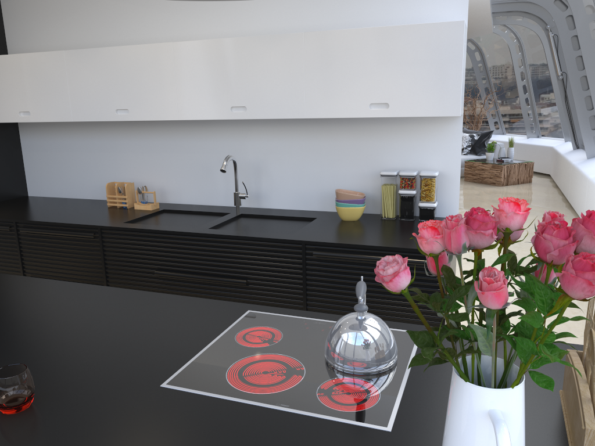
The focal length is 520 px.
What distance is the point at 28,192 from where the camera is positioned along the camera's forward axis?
4669 millimetres

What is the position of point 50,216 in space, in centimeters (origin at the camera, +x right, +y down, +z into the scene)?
(-179, -5, 375)

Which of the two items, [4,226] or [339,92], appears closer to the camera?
[339,92]

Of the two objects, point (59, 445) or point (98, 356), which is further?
point (98, 356)

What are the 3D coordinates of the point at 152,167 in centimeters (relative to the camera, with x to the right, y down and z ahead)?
(-116, -45, 414)

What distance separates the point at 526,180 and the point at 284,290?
27.5ft

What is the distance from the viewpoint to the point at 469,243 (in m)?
0.81

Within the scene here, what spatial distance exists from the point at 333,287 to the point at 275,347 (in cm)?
132

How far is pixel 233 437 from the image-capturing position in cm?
120

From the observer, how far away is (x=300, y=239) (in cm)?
294

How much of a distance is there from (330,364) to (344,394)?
163 mm

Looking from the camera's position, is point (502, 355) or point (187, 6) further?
point (187, 6)

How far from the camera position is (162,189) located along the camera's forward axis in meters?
4.15

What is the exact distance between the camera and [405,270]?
0.77 m

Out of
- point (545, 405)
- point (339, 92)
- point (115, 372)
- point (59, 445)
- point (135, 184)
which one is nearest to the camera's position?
point (59, 445)

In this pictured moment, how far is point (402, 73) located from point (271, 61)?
0.83 meters

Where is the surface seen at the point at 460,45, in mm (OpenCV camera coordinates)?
(900, -983, 2844)

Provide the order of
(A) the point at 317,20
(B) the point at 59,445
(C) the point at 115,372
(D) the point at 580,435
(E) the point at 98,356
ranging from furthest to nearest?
(A) the point at 317,20 → (E) the point at 98,356 → (C) the point at 115,372 → (B) the point at 59,445 → (D) the point at 580,435

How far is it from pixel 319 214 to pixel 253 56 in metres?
1.14

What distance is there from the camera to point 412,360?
884mm

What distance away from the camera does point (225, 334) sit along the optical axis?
1.73 m

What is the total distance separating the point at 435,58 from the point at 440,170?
0.76m

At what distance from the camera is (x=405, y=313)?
2.81 m
